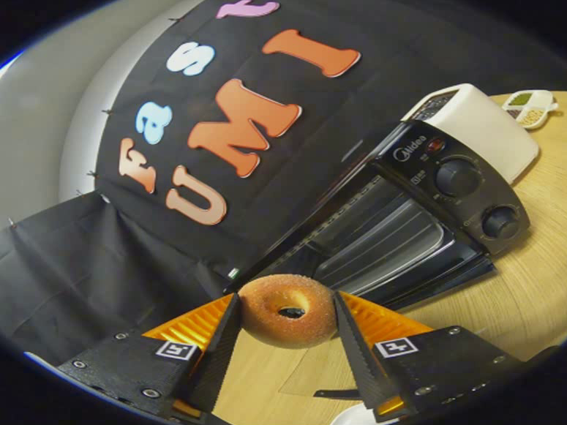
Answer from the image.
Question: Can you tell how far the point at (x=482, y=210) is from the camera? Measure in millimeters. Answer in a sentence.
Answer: Seen from the camera, the point at (x=482, y=210) lies at a depth of 152 millimetres.

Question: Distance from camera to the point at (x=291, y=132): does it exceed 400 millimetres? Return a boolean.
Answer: True

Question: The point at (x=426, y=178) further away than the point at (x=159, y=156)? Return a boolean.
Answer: False

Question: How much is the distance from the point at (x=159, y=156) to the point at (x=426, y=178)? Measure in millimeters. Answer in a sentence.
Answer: The point at (x=426, y=178) lies at a distance from the point at (x=159, y=156) of about 978 millimetres.

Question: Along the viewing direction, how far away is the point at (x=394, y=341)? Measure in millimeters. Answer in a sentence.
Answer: In camera coordinates, the point at (x=394, y=341) has a depth of 68 millimetres.

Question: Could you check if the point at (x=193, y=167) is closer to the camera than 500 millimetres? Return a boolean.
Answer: False

